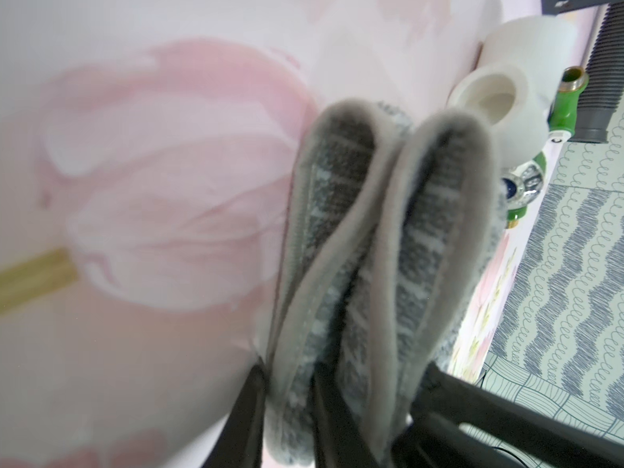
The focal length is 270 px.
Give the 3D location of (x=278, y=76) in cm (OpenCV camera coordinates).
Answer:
(-0.9, -4.0, 7.1)

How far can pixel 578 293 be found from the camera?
554 millimetres

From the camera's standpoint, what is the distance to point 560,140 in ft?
1.165

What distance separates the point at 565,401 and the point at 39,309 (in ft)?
2.559

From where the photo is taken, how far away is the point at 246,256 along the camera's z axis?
0.079m

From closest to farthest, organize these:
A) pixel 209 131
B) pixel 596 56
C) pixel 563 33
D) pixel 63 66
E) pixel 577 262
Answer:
1. pixel 63 66
2. pixel 209 131
3. pixel 563 33
4. pixel 596 56
5. pixel 577 262

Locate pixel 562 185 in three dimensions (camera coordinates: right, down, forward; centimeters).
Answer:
(50.7, -9.3, 58.7)

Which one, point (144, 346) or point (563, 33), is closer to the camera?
point (144, 346)

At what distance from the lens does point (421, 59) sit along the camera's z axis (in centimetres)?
11.8

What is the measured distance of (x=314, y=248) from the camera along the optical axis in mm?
86

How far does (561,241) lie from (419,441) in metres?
0.694

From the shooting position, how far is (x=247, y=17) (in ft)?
0.199

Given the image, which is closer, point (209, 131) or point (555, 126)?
point (209, 131)

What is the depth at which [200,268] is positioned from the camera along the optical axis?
0.227ft

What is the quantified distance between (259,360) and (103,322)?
0.173 feet

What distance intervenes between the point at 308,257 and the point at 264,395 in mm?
45

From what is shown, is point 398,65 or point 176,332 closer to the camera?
point 176,332

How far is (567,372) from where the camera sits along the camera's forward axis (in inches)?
21.77

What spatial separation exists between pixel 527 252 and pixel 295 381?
700 mm

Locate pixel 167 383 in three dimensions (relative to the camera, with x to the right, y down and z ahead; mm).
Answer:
(-40, 39, 72)

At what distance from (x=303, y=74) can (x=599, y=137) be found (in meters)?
0.554

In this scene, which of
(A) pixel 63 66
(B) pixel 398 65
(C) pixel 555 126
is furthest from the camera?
(C) pixel 555 126

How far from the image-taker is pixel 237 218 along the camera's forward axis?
0.240 feet
